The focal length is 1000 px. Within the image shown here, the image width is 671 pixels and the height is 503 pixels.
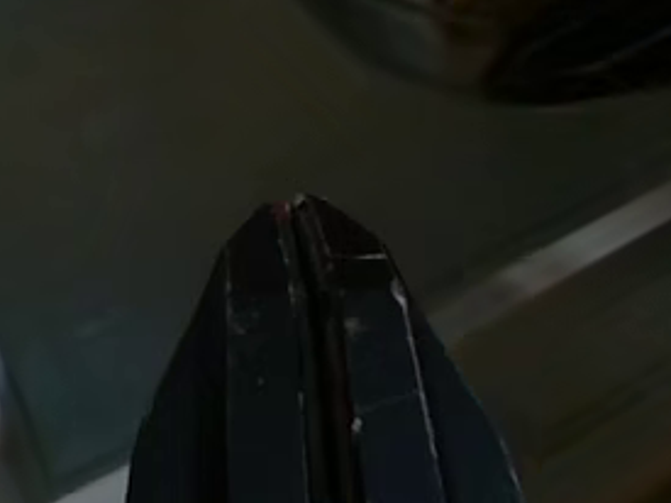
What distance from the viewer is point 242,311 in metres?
0.085

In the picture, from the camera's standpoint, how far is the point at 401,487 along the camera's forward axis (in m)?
0.071

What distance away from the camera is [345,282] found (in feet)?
0.284

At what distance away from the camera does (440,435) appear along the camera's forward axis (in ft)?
0.249

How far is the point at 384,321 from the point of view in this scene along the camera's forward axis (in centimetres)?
8.3

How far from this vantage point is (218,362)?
0.082 metres
